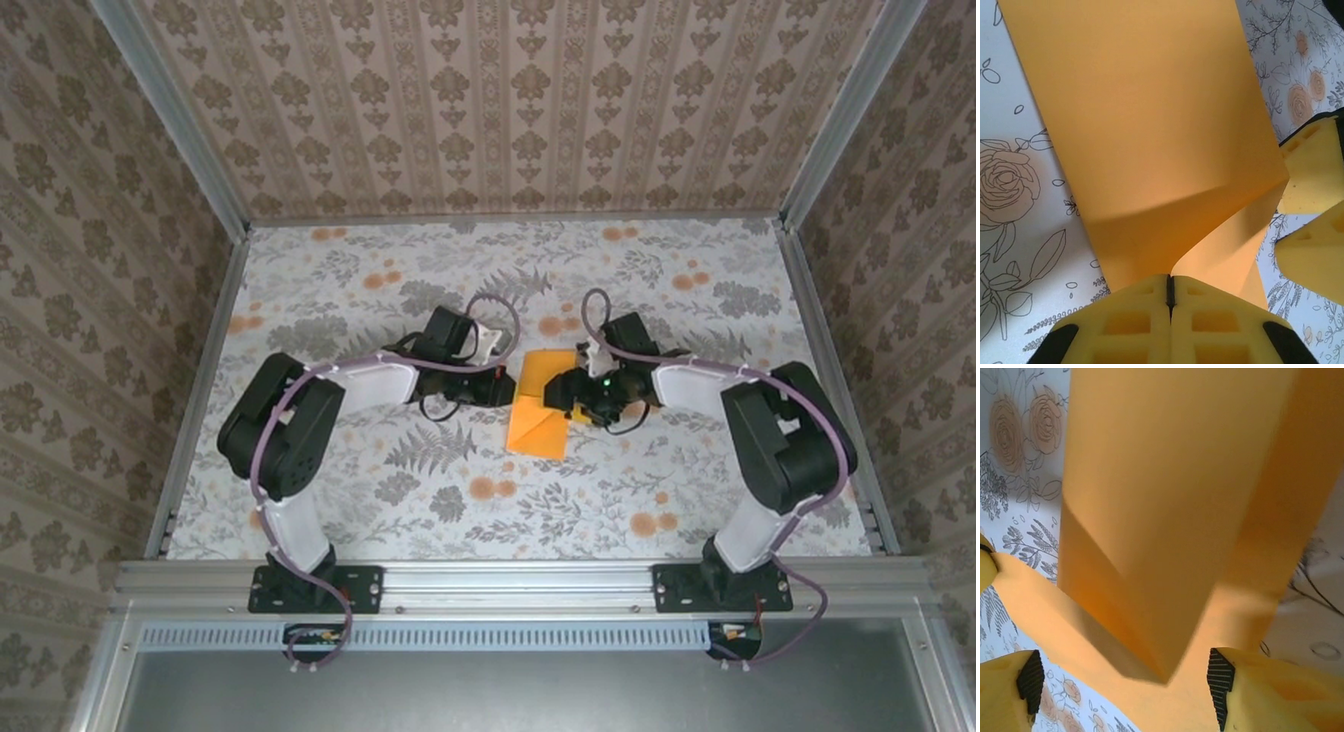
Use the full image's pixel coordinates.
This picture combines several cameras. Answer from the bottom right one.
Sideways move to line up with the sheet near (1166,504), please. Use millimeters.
right 14 mm

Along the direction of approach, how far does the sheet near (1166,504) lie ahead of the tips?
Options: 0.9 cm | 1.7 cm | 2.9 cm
2.9 cm

